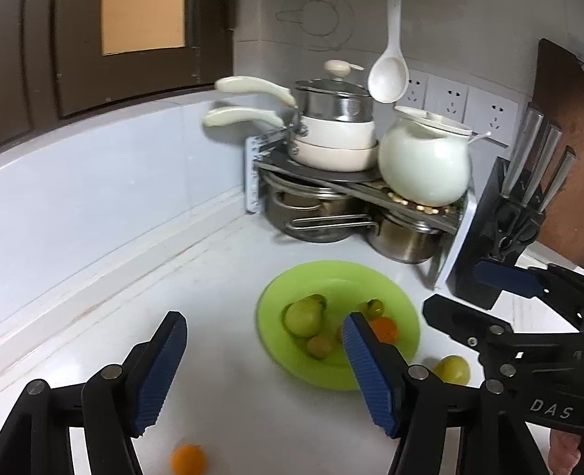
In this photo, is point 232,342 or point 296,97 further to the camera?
point 296,97

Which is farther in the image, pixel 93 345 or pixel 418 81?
pixel 418 81

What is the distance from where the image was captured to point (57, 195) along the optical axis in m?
0.259

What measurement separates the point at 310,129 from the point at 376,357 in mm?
424

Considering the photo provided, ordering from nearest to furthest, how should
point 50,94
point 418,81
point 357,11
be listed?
point 50,94 < point 357,11 < point 418,81

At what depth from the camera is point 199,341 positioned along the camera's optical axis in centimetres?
33.2

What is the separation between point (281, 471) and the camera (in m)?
0.208

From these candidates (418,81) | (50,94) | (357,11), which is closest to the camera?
(50,94)

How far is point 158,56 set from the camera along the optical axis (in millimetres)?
360

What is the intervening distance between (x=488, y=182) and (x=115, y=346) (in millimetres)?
622

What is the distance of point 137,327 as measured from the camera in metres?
0.334

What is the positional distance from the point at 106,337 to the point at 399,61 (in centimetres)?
61.9

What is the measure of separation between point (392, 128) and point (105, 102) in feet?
1.419

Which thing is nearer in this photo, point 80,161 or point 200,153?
point 80,161

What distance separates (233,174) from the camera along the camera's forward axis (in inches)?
21.27

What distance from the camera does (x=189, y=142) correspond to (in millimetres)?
418

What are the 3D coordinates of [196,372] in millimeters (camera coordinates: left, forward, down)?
(110, 295, 160)

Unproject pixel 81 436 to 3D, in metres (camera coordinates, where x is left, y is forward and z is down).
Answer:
(0.226, 0.189, 0.223)

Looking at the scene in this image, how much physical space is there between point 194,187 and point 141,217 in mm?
114

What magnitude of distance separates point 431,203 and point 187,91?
449 mm

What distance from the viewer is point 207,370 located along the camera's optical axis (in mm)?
298

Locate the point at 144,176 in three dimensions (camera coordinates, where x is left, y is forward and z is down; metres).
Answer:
(0.215, 0.370, -0.091)

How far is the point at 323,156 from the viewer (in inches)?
17.87
